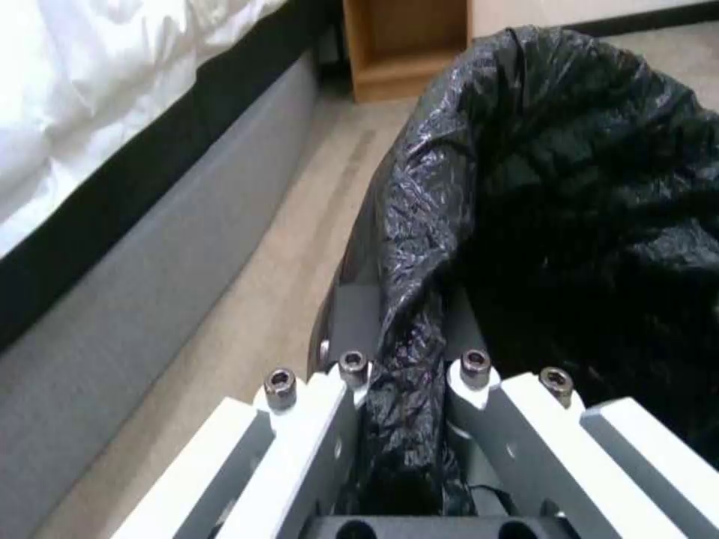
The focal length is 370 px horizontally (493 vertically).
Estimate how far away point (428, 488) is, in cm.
9.0
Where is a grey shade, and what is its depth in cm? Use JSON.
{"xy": [76, 375], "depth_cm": 47.5}
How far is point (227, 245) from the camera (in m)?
0.720
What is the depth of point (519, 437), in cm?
8.1
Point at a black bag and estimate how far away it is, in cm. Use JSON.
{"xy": [545, 184], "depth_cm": 17.2}
